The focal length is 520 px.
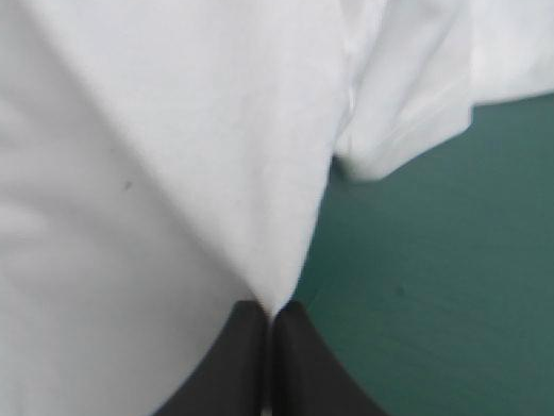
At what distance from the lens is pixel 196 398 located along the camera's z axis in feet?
0.259

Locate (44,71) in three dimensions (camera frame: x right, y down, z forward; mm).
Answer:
(-97, -57, 218)

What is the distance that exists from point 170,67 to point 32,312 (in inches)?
4.78

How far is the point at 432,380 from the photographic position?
237 millimetres

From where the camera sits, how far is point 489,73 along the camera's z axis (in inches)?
8.91

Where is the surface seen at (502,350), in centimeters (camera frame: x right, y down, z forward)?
(9.9, 6.3, 23.6)

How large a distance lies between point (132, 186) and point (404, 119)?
118 millimetres

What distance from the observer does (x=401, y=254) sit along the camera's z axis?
0.233 m

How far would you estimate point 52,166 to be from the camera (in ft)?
0.731

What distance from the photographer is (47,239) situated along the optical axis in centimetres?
22.5

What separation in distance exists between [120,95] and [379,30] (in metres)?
0.108

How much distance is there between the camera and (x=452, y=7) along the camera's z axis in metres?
0.219

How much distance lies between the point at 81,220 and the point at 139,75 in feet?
0.220

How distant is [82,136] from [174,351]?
0.327 feet

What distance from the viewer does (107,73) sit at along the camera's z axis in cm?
21.2

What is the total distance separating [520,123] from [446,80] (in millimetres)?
38

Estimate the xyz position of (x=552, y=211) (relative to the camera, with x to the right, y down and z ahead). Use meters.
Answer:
(0.119, 0.001, 0.232)

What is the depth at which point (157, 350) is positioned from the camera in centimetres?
22.8
